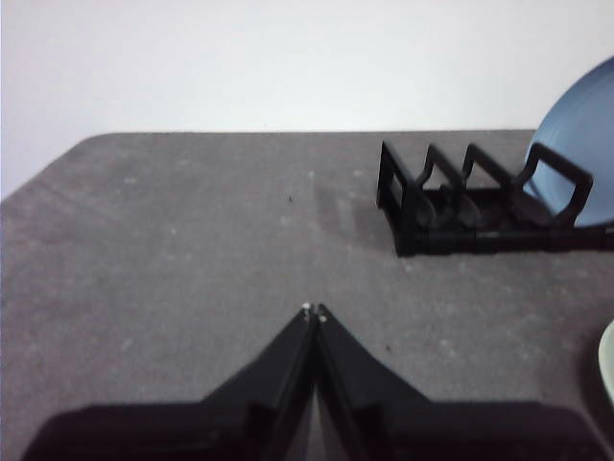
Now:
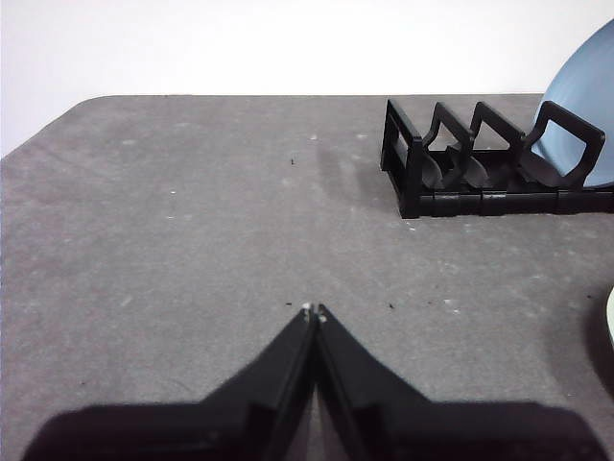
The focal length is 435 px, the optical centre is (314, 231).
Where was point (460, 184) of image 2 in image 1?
[454, 224]
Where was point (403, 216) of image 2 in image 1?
[399, 255]
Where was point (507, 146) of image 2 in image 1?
[498, 186]
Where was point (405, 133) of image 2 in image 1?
[399, 173]
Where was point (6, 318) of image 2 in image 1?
[7, 362]
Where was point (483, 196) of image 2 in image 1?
[476, 235]
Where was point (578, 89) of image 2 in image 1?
[566, 130]
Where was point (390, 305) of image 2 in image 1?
[388, 347]
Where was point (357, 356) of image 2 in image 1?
on the gripper
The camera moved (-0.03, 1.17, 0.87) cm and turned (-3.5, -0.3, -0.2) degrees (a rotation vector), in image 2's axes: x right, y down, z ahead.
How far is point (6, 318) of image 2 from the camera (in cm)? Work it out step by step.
Same point in image 1: (7, 362)
Lens distortion: small
Without the rotation = (7, 362) rotated by (3.5, 0.3, 0.2) degrees = (15, 332)
Parallax in y = 332 - 318 = 14 px
Pixels from centre = 332 - 231 = 101 px
Depth = (focal length · move down - pixels from centre · move ahead) / parallax = (435 · 1.17 - 101 · 0.87) / 14 = (508.95 - 87.87) / 14 = 421.08 / 14 = 30.1 cm
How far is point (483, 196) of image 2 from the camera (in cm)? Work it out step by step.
Same point in image 1: (476, 235)
Lens distortion: small
Without the rotation = (476, 235) rotated by (3.5, 0.3, 0.2) degrees = (479, 209)
Parallax in y = 209 - 196 = 13 px
Pixels from centre = 209 - 231 = -22 px
Depth = (focal length · move down - pixels from centre · move ahead) / parallax = (435 · 1.17 - (-22) · 0.87) / 13 = (508.95 - (-19.14)) / 13 = 528.09 / 13 = 40.6 cm
